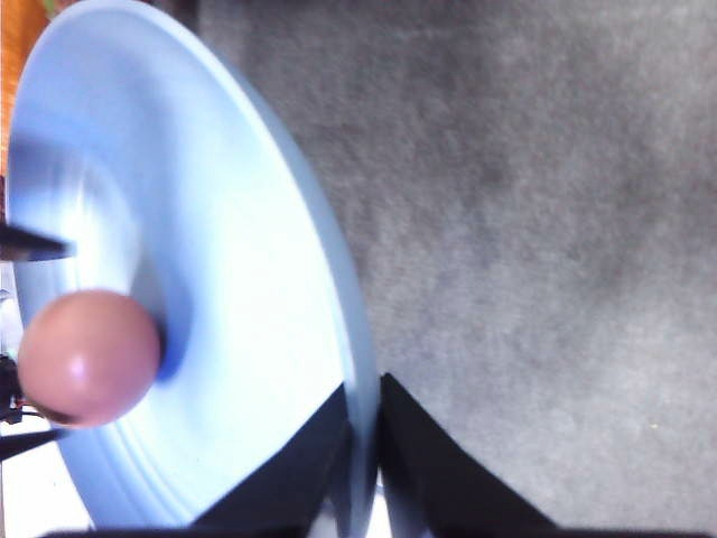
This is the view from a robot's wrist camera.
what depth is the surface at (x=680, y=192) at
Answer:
14.8 cm.
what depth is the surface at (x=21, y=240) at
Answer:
19.4 cm.
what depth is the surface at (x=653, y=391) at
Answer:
15.8 cm.
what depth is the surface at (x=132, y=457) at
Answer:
19.5 cm.
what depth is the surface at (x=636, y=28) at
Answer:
15.0 cm.
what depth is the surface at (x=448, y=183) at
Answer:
19.2 cm.
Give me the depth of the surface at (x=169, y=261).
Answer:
17.3 cm.
